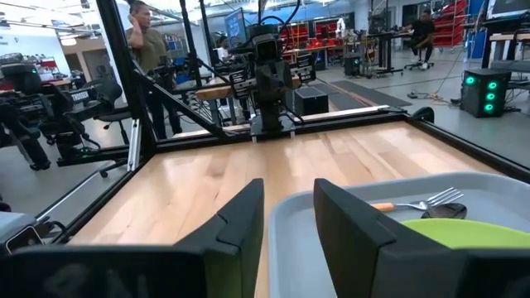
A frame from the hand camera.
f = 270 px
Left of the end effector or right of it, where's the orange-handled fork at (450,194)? right
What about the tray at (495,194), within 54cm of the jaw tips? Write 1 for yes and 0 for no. 1
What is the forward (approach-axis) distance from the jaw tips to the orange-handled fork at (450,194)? 24.7cm
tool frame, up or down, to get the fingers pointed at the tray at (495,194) down
